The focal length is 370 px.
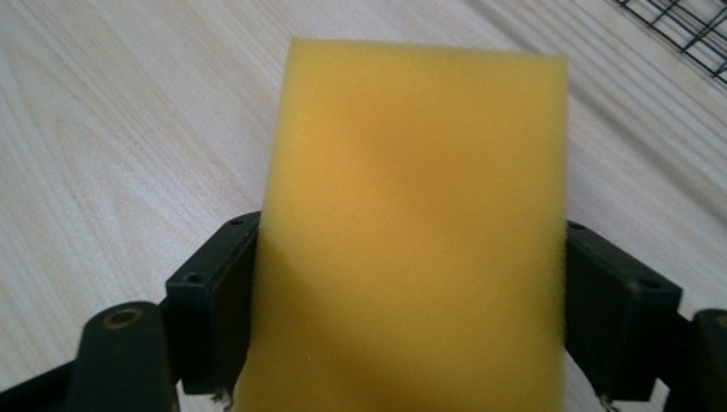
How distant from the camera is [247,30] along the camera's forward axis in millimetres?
149

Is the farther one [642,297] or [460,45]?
[460,45]

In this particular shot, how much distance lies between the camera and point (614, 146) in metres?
0.128

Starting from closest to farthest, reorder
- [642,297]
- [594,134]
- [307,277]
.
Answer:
[642,297] → [307,277] → [594,134]

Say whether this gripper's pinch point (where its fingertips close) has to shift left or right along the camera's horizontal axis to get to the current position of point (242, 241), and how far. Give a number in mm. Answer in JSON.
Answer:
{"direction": "left", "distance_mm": 35}

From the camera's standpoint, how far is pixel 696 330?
0.195ft

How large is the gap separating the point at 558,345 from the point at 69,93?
0.191m

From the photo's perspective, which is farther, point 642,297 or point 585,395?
point 585,395

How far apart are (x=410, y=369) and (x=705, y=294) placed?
10.5cm

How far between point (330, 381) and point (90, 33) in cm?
17.1

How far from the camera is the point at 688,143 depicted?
126mm

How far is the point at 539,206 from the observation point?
0.271 ft

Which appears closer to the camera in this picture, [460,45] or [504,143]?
[504,143]

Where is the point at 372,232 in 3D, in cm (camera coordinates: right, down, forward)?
(0.2, 0.6, 8.2)

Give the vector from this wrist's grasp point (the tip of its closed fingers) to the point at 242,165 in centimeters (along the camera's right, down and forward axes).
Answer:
(-5.3, -2.1, 2.5)

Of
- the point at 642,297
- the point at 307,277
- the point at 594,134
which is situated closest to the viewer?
the point at 642,297

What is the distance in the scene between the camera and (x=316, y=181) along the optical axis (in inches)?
3.35

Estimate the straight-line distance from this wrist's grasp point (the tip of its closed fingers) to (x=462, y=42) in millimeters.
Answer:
79

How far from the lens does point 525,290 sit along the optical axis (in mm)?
80

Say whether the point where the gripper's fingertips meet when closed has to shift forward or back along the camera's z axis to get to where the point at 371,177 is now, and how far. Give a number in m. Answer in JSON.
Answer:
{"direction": "back", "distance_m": 0.028}

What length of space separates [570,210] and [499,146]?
58mm

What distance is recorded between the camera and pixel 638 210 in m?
0.123

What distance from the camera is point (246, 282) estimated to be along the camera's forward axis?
3.11 inches

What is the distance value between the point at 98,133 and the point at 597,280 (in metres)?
0.172

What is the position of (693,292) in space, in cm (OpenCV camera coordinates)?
(10.4, 2.7, 11.7)

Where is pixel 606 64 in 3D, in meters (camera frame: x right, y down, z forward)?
(0.088, -0.051, 0.134)

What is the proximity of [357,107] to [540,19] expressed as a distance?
9.9 centimetres
